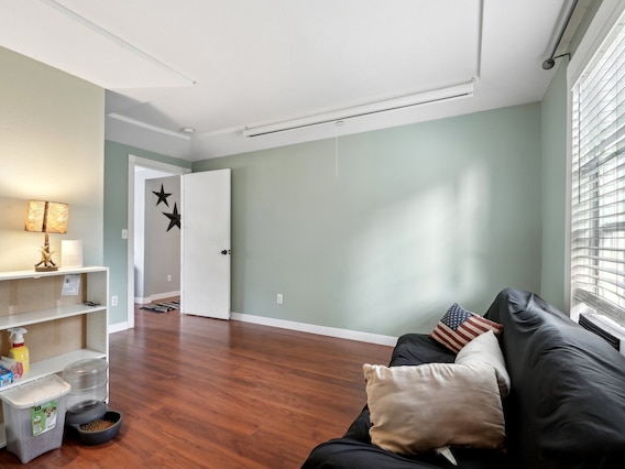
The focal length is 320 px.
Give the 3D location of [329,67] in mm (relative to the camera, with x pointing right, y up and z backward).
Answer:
(126, 1289, -2447)

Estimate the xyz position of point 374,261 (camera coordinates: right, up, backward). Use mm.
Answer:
(678, -298, -3518)

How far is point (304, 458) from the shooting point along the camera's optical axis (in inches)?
66.2

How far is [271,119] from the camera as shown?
3.49 metres

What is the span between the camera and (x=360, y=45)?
2.18m

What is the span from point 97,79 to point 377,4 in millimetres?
2125

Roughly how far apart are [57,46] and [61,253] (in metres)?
1.38

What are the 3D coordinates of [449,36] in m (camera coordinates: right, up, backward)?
(0.89, 1.29, -2.11)

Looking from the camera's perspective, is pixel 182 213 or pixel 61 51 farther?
pixel 182 213

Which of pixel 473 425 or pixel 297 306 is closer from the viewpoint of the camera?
pixel 473 425

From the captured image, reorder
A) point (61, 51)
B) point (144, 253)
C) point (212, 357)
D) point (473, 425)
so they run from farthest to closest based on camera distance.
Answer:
point (144, 253) → point (212, 357) → point (61, 51) → point (473, 425)

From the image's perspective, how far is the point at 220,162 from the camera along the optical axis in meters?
4.54

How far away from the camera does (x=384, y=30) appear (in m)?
2.02

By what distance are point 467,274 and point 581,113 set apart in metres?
1.65

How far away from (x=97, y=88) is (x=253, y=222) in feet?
7.54

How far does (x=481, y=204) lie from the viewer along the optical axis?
3.09 metres

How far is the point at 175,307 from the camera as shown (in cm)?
509

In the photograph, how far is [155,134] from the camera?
383 cm

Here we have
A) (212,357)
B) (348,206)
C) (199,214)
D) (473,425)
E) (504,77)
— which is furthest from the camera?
(199,214)

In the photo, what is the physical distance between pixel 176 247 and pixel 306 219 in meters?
3.56

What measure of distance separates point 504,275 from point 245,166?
10.8ft

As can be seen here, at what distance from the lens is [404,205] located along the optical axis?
11.1 feet

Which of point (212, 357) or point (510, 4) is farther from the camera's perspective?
point (212, 357)
